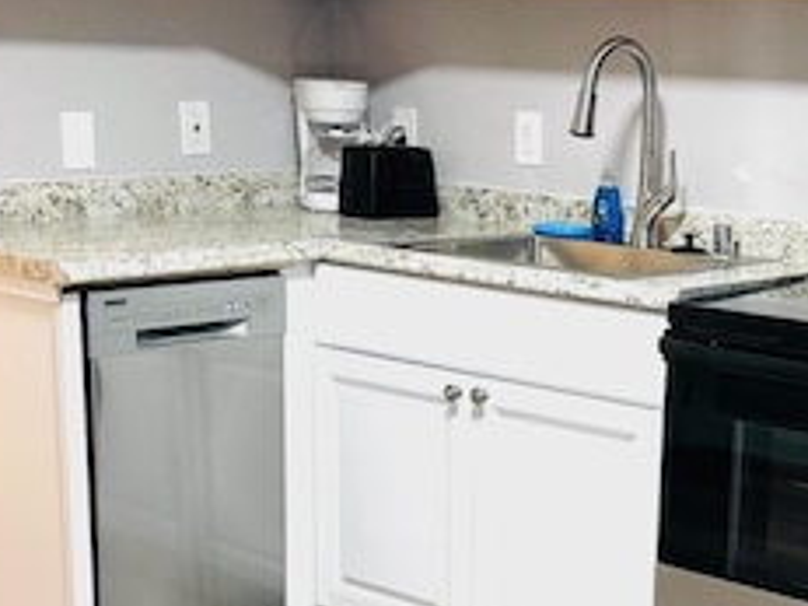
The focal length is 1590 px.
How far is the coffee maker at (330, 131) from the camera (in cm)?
368.8
